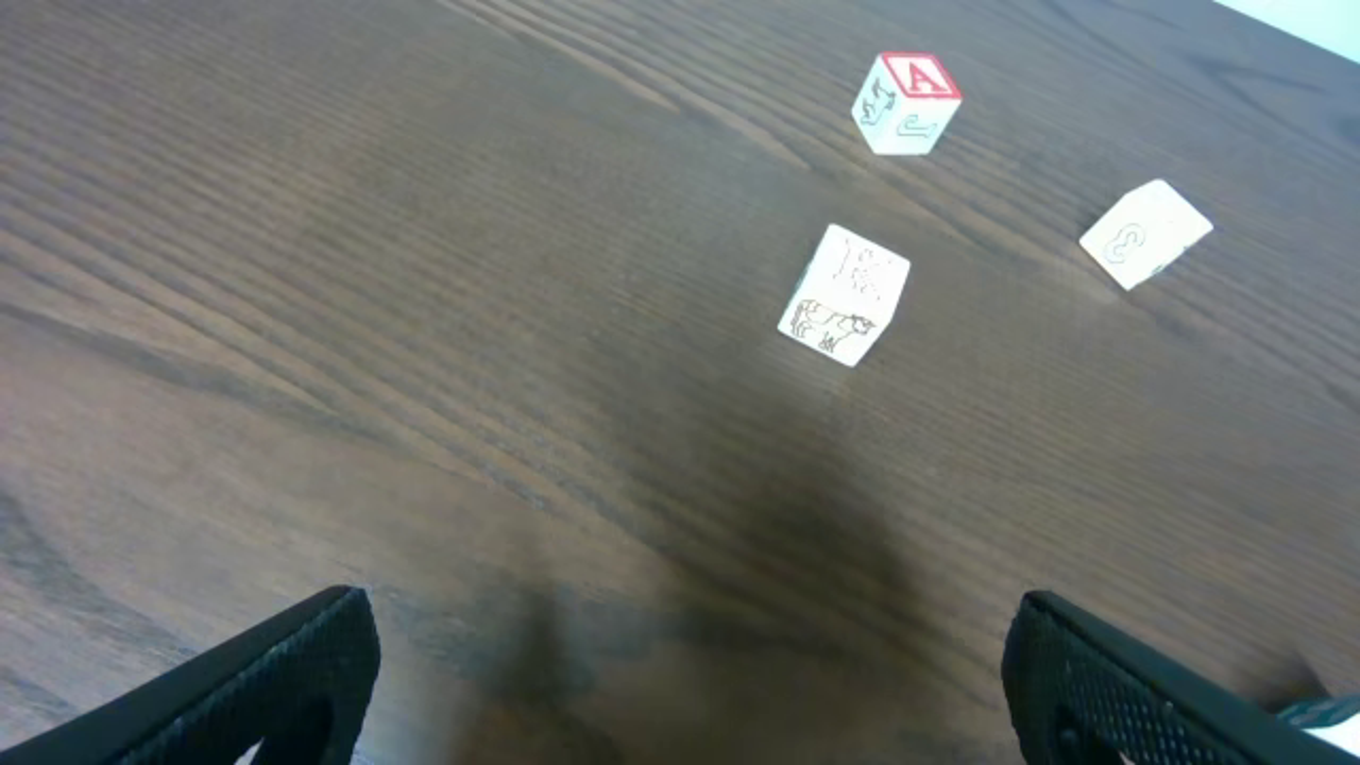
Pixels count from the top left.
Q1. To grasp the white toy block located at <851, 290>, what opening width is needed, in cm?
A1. 3.1 cm or so.

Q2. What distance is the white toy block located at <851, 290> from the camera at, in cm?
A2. Somewhere near 22.0 cm.

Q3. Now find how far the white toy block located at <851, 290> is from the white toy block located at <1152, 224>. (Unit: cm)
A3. Around 15.5 cm.

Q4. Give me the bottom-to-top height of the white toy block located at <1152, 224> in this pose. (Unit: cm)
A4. I'd say 3.0 cm.

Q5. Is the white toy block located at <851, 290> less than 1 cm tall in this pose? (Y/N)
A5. N

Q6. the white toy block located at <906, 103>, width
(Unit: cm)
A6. 4.0 cm

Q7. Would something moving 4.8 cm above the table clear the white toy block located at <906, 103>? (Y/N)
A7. Y

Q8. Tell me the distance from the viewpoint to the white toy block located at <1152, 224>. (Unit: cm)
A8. The white toy block located at <1152, 224> sits about 28.0 cm away.

